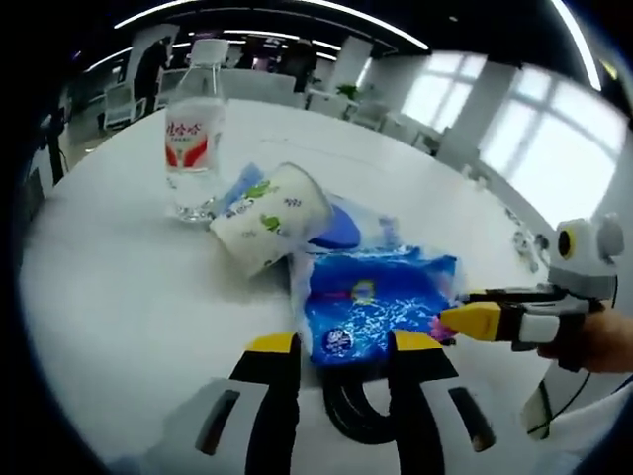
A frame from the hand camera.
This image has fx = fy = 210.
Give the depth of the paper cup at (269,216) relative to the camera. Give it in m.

0.137m

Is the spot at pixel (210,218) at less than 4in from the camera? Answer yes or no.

no

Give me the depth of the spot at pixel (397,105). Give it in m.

3.749m

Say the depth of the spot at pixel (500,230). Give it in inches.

24.3in

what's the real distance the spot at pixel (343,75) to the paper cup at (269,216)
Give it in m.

5.820m

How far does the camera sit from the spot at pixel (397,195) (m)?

0.408m

